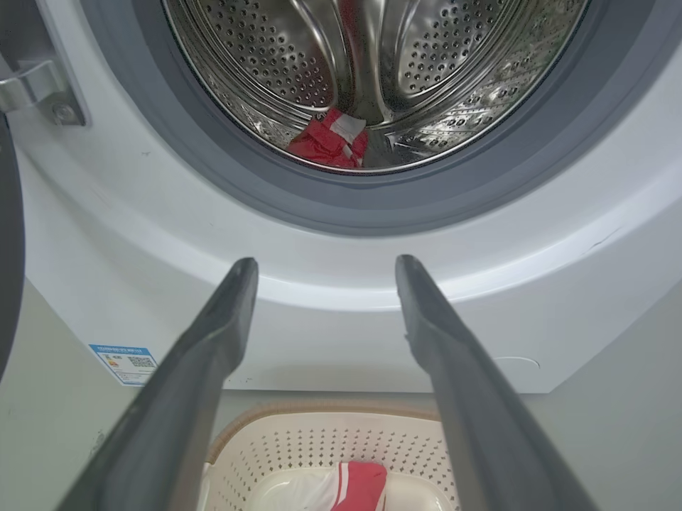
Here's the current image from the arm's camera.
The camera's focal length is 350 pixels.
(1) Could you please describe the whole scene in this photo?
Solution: The view looks into the open door of a white front-loading washing machine, with a red and white cloth lying inside its metal drum. Below it is a light-coloured basket with small holes, holding another red and white cloth. Two grey gripper fingers reach in from the bottom of the picture.
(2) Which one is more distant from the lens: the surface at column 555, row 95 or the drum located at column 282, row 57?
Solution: The drum located at column 282, row 57 sits farther back.
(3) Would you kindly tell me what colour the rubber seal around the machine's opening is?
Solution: The rubber seal is grey.
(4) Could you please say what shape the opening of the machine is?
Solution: The opening is round.
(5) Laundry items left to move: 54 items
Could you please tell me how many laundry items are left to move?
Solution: There are 54 items left to move.
